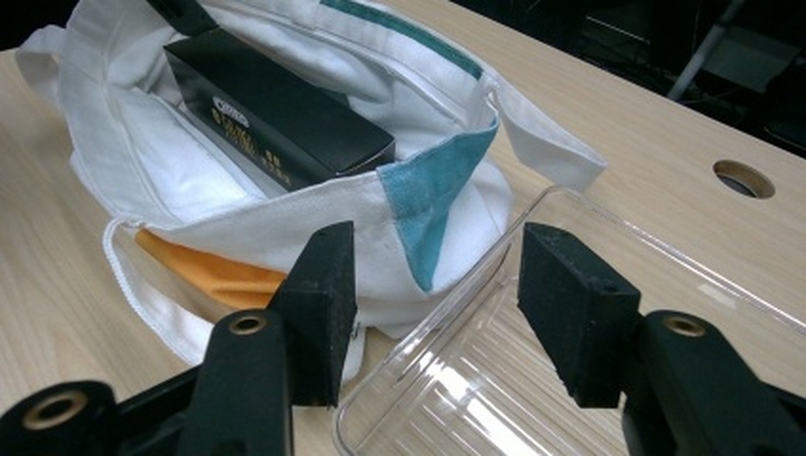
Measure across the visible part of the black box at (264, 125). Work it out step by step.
Physical span ≈ 6.5 cm
Edge pixels: (245, 154), (297, 77)
Span in the image = √((297 − 245)² + (154 − 77)²) = 93 px
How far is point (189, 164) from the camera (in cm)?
26.0
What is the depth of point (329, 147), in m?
0.24
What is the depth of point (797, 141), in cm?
83.6
